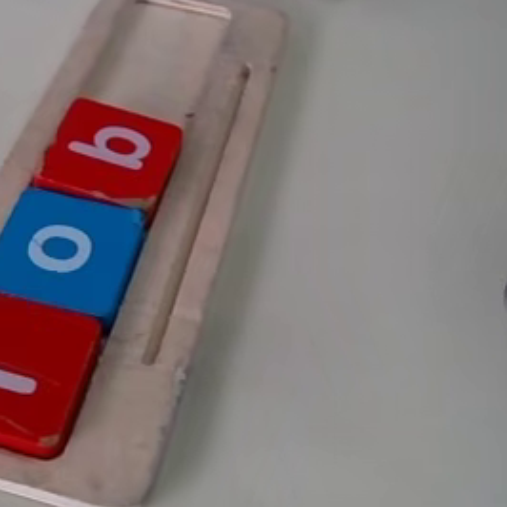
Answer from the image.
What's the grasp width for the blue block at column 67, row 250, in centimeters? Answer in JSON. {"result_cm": 3.1}
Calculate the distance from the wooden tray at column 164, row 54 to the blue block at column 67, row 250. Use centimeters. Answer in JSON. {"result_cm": 8.6}
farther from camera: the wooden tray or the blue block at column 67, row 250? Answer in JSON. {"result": "wooden tray"}
